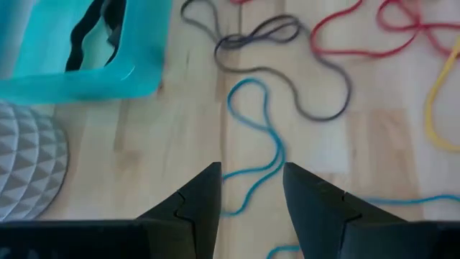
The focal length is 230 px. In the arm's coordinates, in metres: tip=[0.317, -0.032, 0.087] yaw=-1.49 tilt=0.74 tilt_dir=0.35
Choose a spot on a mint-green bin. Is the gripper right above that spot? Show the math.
Mint-green bin: at (39, 21)
Where the gripper would land: (269, 191)
Error right in the image ≈ -0.311 m
Error up in the image ≈ 0.241 m
Image right, in the arm's axes = (cos(yaw), sin(yaw)) = (cos(-1.49), sin(-1.49)) = (0.081, -0.997)
Image up, in the arm's axes = (-sin(yaw), cos(yaw)) = (0.997, 0.081)
Move = error right × image right + error up × image up = -0.311 × (0.081, -0.997) + 0.241 × (0.997, 0.081) = (0.215, 0.330) m
Goal = tip + move = (0.317, -0.032) + (0.215, 0.330) = (0.532, 0.298) m
Length of the move = √(0.215² + 0.330²) = 0.394 m
Lined up (within 0.02 m)? 0.394 ≥ 0.02, so no
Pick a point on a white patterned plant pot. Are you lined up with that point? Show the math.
White patterned plant pot: at (34, 151)
Where the gripper would land: (269, 191)
Error right in the image ≈ -0.211 m
Error up in the image ≈ 0.037 m
Image right, in the arm's axes = (cos(yaw), sin(yaw)) = (cos(-1.49), sin(-1.49)) = (0.081, -0.997)
Image up, in the arm's axes = (-sin(yaw), cos(yaw)) = (0.997, 0.081)
Move = error right × image right + error up × image up = -0.211 × (0.081, -0.997) + 0.037 × (0.997, 0.081) = (0.020, 0.213) m
Goal = tip + move = (0.317, -0.032) + (0.020, 0.213) = (0.337, 0.181) m
Length of the move = √(0.020² + 0.213²) = 0.214 m
Lined up (within 0.02 m)? 0.214 ≥ 0.02, so no
